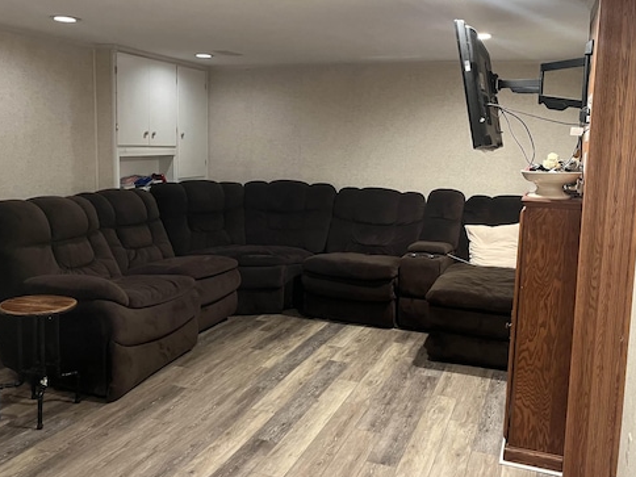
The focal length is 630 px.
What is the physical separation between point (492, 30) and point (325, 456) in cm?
279

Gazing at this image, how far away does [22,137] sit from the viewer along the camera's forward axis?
14.4 feet

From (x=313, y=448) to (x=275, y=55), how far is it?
3544 mm

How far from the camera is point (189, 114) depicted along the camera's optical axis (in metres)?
6.11

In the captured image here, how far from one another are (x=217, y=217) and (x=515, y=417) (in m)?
3.46

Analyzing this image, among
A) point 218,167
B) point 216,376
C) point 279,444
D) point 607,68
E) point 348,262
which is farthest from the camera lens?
point 218,167

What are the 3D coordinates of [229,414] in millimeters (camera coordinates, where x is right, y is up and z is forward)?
(-465, -920, 3303)

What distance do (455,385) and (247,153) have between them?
3509 mm

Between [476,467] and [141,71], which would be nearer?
[476,467]

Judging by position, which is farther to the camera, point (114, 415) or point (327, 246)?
point (327, 246)

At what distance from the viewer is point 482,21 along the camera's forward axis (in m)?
3.75

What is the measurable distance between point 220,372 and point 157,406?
1.90ft

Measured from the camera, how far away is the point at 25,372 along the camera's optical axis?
10.6ft

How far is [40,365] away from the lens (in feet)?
10.5

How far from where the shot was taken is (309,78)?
608 centimetres

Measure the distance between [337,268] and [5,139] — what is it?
8.35ft

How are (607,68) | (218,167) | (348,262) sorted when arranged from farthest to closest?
(218,167), (348,262), (607,68)

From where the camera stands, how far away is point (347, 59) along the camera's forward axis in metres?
5.56

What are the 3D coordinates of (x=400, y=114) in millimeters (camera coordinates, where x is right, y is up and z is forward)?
(750, 1132, 5795)

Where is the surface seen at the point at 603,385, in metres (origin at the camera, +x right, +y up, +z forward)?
(1.16, -0.60, 2.61)

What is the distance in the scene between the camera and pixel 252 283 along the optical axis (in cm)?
512

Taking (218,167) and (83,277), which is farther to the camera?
(218,167)

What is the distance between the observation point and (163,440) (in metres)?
3.00
